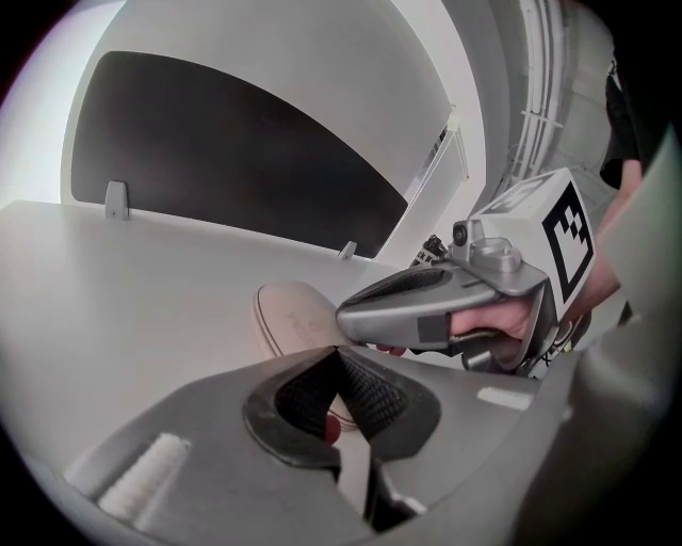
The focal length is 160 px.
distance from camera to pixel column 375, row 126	46.0 centimeters
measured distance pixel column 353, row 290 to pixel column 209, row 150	36.3 centimeters
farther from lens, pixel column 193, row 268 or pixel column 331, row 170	Pixel column 331, row 170
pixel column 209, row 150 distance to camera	16.9 centimeters
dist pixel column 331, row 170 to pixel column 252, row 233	20.9 centimeters
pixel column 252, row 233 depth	30.1 centimeters
